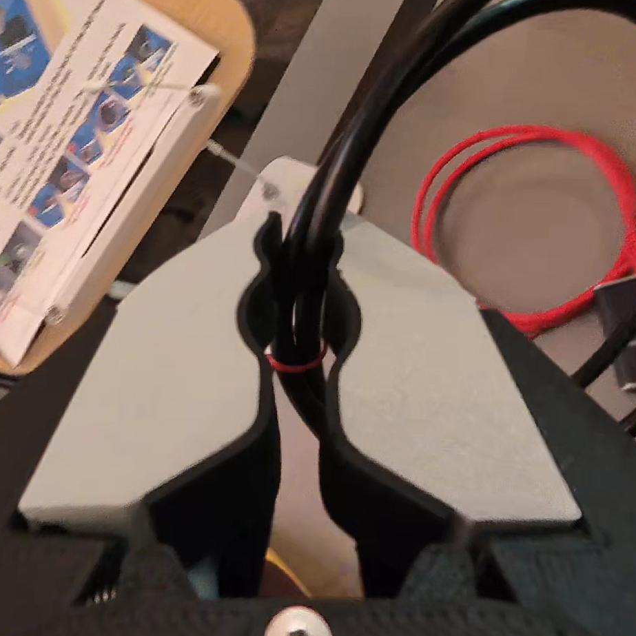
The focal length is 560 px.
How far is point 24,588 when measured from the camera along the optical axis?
0.194 ft

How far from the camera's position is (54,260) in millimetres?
415

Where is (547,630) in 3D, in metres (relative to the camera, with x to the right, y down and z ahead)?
(0.020, 0.027, 0.054)

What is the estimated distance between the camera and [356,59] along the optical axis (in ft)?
1.84

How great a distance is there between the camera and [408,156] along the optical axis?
47.0 cm

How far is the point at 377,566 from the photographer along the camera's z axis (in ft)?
1.21

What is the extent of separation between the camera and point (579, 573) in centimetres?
6.2

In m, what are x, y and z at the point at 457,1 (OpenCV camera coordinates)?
(0.025, -0.058, 0.095)

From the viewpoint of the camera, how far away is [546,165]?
38.5 cm

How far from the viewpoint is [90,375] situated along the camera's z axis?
0.268ft

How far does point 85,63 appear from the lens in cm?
39.4
